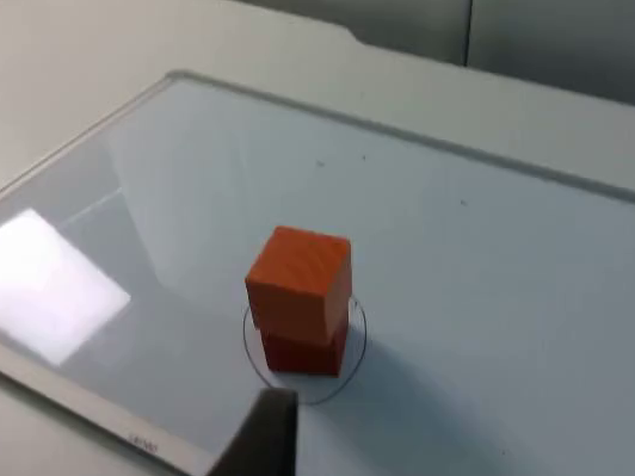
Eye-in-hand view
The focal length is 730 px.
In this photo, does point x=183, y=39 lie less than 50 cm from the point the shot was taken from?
Nope
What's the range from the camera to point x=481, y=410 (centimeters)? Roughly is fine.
About 46 cm
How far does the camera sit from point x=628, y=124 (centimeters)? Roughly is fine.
About 70 cm
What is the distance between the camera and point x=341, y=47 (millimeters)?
About 859 mm
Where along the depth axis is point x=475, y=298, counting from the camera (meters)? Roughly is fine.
About 0.53 m
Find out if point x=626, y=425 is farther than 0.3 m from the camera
Yep
